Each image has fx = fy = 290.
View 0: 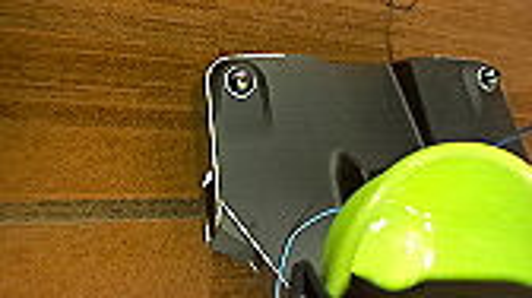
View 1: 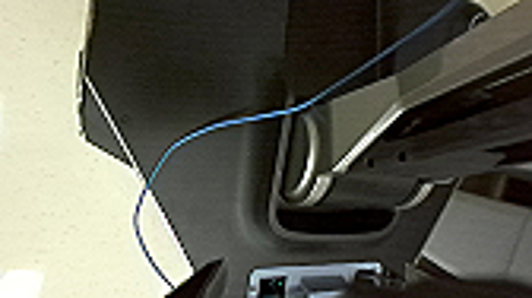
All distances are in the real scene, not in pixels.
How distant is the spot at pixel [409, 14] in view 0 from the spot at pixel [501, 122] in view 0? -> Around 22.2 inches.
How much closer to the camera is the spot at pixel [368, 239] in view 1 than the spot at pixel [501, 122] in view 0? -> 7.3 inches.
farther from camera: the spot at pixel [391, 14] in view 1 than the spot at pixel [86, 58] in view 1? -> Yes.
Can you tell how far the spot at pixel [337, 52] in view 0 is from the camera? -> Around 35.0 inches.
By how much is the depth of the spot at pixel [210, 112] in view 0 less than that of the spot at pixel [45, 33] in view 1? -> 3.3 inches.
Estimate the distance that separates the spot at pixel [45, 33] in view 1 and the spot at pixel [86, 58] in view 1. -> Around 13.9 inches.
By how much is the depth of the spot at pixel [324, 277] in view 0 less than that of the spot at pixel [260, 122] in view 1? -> 7.2 inches.
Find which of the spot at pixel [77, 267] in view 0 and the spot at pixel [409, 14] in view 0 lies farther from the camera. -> The spot at pixel [409, 14] in view 0.
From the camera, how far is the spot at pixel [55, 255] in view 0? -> Around 24.7 inches.
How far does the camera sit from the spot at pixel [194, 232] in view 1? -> Around 13.5 inches.
